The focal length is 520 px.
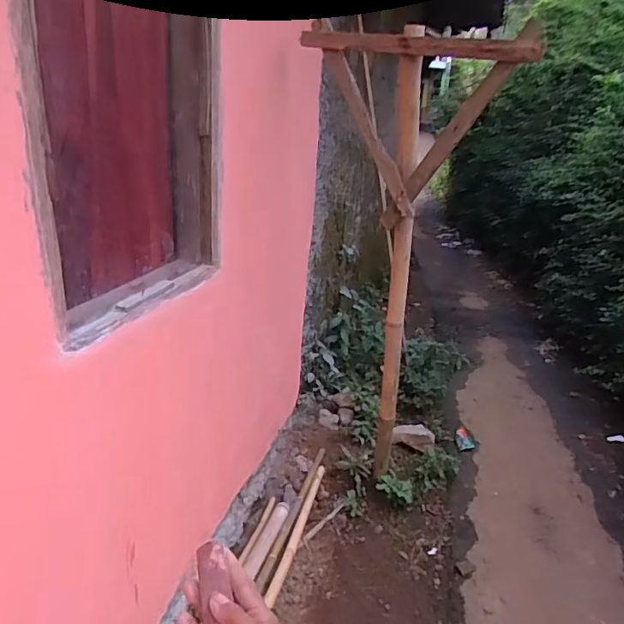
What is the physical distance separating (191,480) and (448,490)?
108.5 cm

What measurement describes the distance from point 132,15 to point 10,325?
2.238 feet

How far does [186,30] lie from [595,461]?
2297 millimetres

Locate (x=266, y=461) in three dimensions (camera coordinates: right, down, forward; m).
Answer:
(-0.182, 0.592, 2.072)

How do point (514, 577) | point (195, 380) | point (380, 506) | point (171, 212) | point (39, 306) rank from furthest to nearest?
1. point (380, 506)
2. point (514, 577)
3. point (195, 380)
4. point (171, 212)
5. point (39, 306)

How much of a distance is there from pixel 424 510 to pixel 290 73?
1.593 meters

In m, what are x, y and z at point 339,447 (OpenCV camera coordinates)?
(0.116, 0.563, 2.183)

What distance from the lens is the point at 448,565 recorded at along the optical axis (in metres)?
1.772

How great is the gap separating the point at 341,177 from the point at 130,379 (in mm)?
1710

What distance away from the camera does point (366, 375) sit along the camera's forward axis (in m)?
2.730

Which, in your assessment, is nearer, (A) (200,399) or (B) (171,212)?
(B) (171,212)

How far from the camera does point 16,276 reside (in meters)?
0.793

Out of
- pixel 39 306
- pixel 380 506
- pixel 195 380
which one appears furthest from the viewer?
pixel 380 506

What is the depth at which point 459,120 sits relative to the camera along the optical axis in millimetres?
1449

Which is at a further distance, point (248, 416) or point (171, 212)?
point (248, 416)

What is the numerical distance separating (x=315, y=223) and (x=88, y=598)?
1672mm

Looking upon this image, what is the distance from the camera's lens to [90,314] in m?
1.003

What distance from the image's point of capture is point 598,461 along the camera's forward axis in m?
2.297

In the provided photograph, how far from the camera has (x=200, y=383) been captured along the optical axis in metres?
1.495

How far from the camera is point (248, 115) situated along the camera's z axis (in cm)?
160.3

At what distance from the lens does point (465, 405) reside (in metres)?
2.640

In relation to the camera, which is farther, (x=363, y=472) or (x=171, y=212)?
(x=363, y=472)

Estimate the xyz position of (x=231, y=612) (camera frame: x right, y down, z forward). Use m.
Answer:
(-0.068, 0.253, 0.441)
